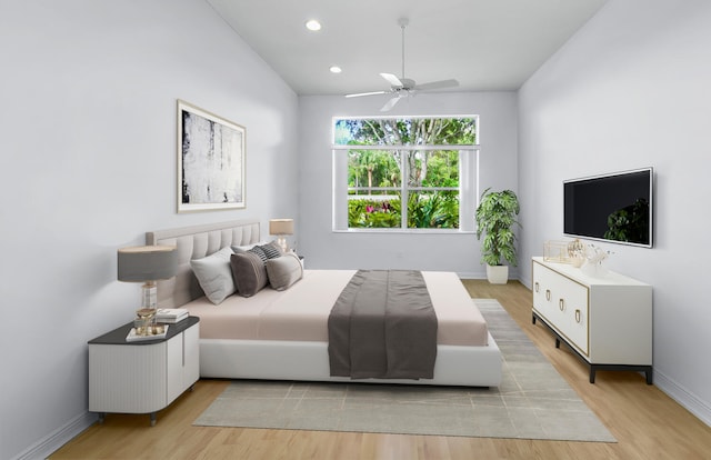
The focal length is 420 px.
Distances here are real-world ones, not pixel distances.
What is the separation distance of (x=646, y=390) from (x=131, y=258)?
3340 mm

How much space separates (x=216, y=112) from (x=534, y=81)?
4.29 metres

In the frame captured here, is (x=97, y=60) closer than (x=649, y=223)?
Yes

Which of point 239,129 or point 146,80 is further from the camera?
point 239,129

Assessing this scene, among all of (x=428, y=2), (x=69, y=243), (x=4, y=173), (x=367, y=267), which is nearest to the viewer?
(x=4, y=173)

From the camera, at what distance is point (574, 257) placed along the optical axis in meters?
3.70

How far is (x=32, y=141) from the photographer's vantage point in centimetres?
199

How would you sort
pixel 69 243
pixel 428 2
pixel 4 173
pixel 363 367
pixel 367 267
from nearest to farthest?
pixel 4 173
pixel 69 243
pixel 363 367
pixel 428 2
pixel 367 267

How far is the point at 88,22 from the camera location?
232cm

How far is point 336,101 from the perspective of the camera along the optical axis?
6.82 m

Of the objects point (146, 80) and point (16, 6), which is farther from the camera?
point (146, 80)

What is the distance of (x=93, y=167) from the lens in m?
2.38

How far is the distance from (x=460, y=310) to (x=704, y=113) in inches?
74.7

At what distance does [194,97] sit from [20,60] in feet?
5.29

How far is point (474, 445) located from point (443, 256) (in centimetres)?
480

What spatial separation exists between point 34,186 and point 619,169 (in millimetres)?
4009

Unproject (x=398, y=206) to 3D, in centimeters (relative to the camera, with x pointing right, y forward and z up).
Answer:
(72, 702, 40)

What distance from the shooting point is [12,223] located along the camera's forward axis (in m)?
1.89

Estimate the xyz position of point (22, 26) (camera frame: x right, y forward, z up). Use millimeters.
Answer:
(-1541, 1939, 944)

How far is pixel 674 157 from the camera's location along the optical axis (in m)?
2.76

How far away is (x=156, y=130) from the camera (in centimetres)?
298

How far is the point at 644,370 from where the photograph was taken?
289 centimetres

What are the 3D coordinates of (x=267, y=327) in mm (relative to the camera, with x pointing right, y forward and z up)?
(-607, 2879, -668)
